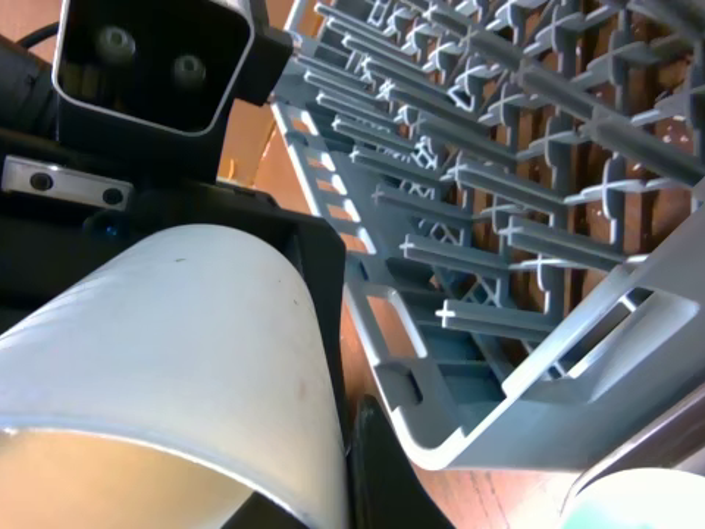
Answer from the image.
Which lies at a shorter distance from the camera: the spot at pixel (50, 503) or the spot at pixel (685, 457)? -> The spot at pixel (50, 503).
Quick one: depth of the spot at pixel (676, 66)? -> 24.6 centimeters.
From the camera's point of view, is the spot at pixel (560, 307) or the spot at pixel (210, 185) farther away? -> The spot at pixel (560, 307).
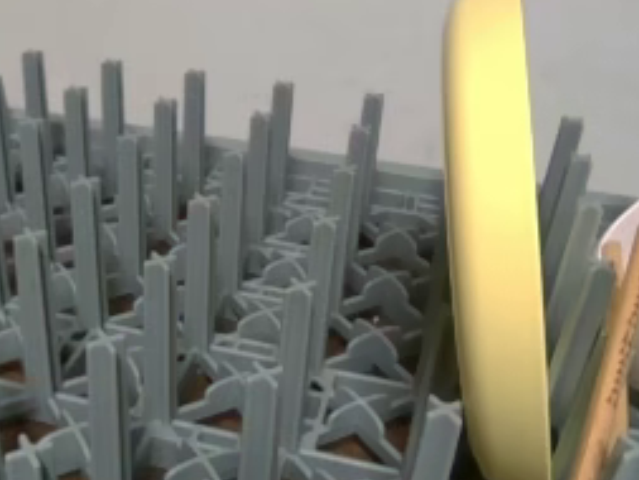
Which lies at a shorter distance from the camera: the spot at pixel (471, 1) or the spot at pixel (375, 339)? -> The spot at pixel (471, 1).
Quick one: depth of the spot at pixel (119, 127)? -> 52.1 centimeters.
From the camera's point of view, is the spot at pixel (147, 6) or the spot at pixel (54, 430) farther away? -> The spot at pixel (147, 6).
